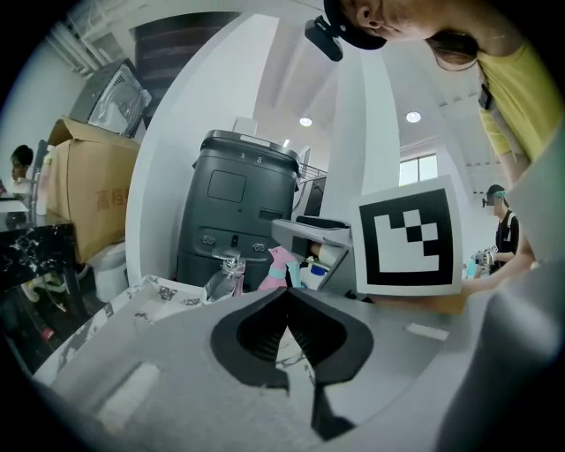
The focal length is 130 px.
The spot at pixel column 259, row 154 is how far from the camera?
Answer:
56.1 centimetres
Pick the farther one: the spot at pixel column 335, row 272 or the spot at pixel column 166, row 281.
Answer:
The spot at pixel column 166, row 281
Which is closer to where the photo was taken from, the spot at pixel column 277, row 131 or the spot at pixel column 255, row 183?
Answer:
The spot at pixel column 255, row 183
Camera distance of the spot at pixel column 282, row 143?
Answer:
564.1 centimetres
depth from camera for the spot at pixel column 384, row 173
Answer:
38.0 centimetres
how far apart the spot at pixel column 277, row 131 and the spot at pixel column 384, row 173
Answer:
634.2 centimetres
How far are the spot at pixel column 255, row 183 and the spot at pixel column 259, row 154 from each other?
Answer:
13.7 centimetres
